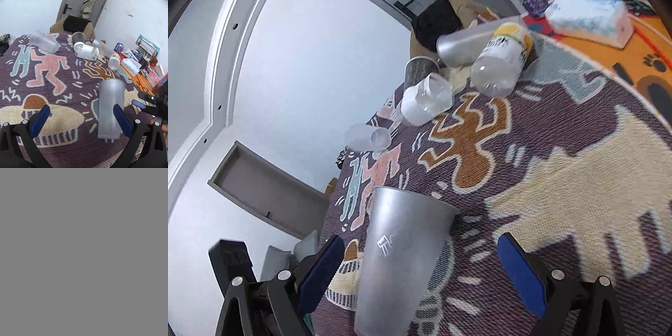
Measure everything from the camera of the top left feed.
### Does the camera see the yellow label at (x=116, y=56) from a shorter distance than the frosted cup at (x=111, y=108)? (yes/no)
no

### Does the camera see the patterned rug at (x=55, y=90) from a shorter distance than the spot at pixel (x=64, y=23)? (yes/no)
yes

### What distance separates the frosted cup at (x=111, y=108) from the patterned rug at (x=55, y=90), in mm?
Looks like 157 millimetres.

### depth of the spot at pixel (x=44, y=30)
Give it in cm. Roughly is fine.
The camera is 122 centimetres from the spot at pixel (x=44, y=30).

